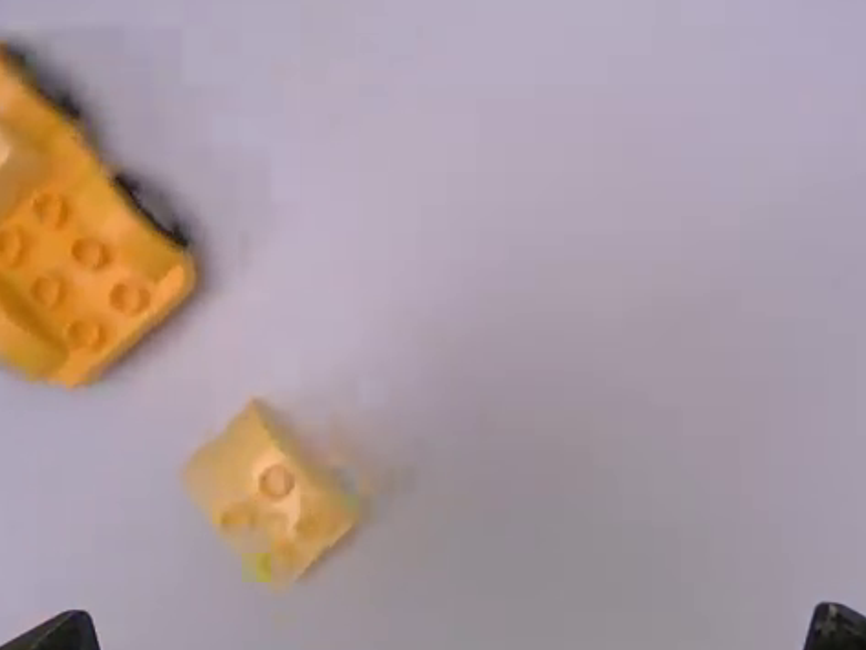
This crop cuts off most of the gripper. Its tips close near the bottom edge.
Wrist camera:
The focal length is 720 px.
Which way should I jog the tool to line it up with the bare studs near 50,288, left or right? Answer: left
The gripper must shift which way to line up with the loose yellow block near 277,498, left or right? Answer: left
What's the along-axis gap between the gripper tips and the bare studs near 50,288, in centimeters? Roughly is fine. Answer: 12 cm
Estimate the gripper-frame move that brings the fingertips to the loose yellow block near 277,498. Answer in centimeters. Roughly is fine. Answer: left 5 cm / down 4 cm / forward 9 cm
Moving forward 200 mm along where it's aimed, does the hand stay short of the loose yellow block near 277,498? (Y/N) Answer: N
